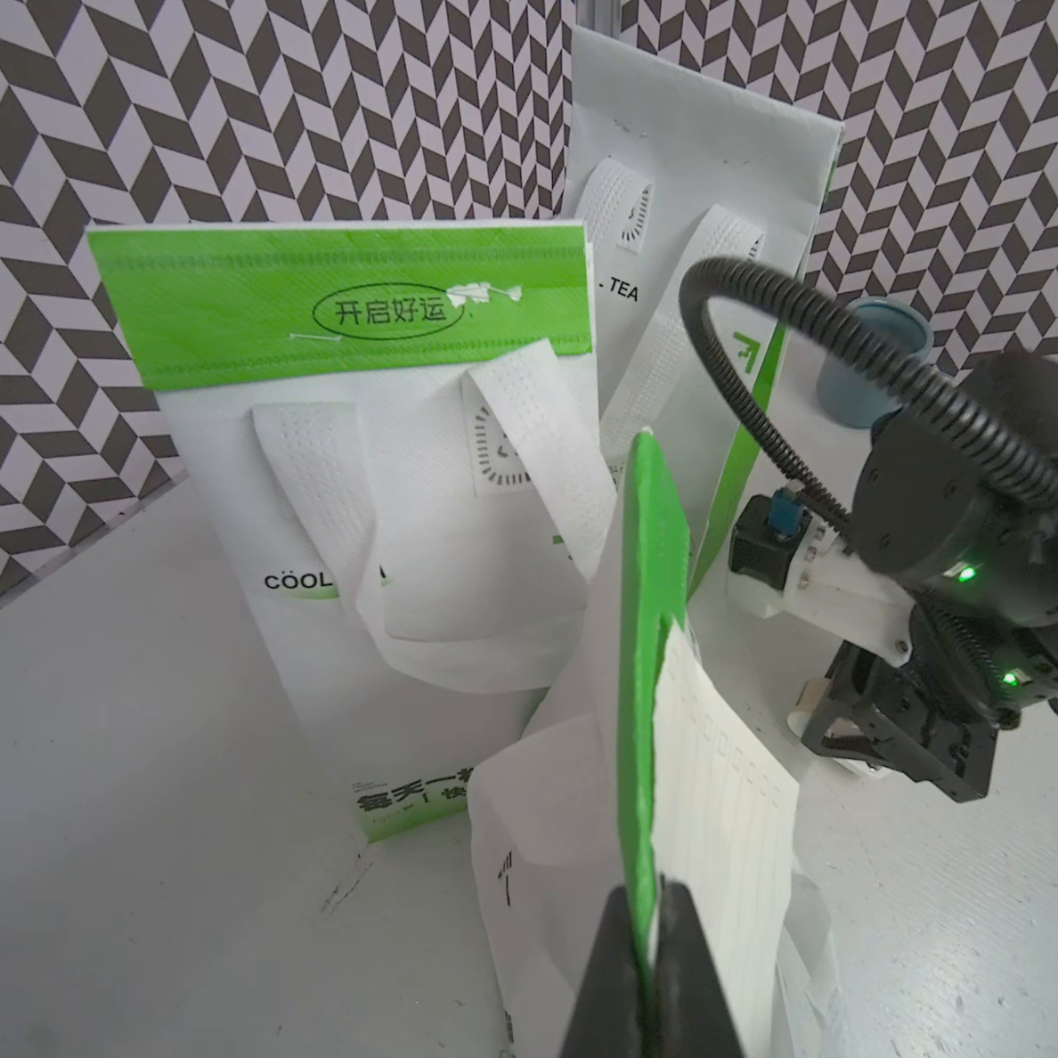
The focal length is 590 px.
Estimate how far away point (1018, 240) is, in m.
0.54
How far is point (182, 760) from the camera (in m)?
0.34
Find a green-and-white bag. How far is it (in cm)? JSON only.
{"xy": [368, 365], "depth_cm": 16.0}
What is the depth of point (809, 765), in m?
0.36
